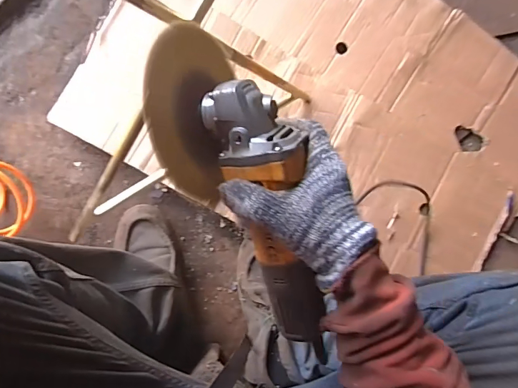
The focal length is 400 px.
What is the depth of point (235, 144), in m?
0.330
